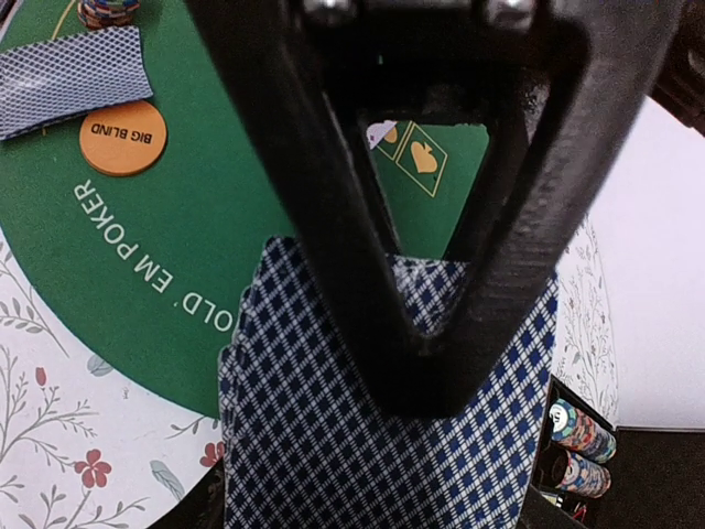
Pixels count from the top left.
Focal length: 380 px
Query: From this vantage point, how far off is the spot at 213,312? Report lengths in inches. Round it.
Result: 7 inches
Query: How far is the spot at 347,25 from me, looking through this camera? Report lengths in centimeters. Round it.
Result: 4 centimeters
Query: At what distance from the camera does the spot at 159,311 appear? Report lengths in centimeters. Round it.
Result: 16 centimeters
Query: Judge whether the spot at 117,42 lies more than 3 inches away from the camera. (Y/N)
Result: Y
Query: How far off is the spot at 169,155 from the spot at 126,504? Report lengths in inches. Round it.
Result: 7 inches
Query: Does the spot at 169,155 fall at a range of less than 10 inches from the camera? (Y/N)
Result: Y
